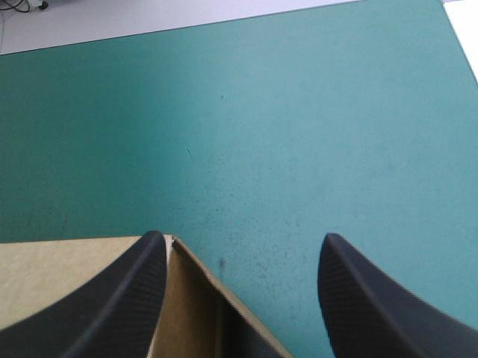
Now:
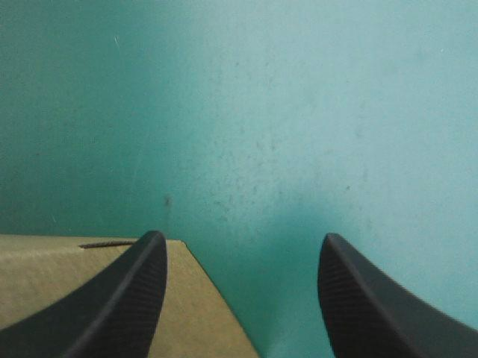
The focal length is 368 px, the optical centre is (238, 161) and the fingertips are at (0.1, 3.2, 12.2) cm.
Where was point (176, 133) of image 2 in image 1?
[228, 214]
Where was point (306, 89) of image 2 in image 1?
[319, 186]
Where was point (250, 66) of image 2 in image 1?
[280, 170]
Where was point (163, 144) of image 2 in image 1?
[219, 221]
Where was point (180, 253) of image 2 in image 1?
[234, 297]
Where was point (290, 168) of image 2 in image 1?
[310, 238]
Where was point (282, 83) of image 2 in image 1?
[302, 182]
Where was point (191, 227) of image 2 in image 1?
[239, 282]
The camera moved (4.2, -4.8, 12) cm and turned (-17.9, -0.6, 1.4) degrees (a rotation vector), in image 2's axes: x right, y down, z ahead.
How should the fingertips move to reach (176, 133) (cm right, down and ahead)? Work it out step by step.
Same point in image 1: (228, 214)
Lens distortion: small
With the camera's turn undone = (228, 214) rotated by (17.9, 0.6, -1.4) degrees = (232, 98)
Disparity in x = 232 − 176 = 56 px
Pixels from centre = 232 − 238 = -6 px
Depth = (focal length × move right − pixels from centre × move ahead) / disparity = (368 × 4.2 − (-6) × 12) / 56 = (1545.6 − (-72)) / 56 = 1617.6 / 56 = 28.9 cm
Right of the camera = (x − centre x) × depth / focal length = (176 − 238) × 28.9 / 368 = -4.9 cm
Down from the camera = (y − centre y) × depth / focal length = (133 − 161) × 28.9 / 368 = -2.2 cm
From the fingertips = (right, down, depth) − fingertips = (-4.9, -2.2, 28.9) − (0.1, 3.2, 12.2) = (-5.0, -5.4, 16.7) cm
Would closing now pinch that exact spot? no
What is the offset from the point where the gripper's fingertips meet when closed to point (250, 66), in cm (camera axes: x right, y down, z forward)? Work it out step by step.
Same point in image 1: (280, 170)
Lens distortion: small
With the camera's turn undone = (280, 170) rotated by (17.9, 0.6, -1.4) degrees = (285, 51)
Disparity in x = 285 − 250 = 35 px
Pixels from centre = 285 − 238 = 47 px
Depth = (focal length × move right − pixels from centre × move ahead) / disparity = (368 × 4.2 − 47 × 12) / 35 = (1545.6 − 564) / 35 = 981.6 / 35 = 28.0 cm
Right of the camera = (x − centre x) × depth / focal length = (250 − 238) × 28.0 / 368 = 0.9 cm
Down from the camera = (y − centre y) × depth / focal length = (66 − 161) × 28.0 / 368 = -7.2 cm
From the fingertips = (right, down, depth) − fingertips = (0.9, -7.2, 28.0) − (0.1, 3.2, 12.2) = (0.8, -10.4, 15.8) cm
Would closing now pinch that exact spot? no
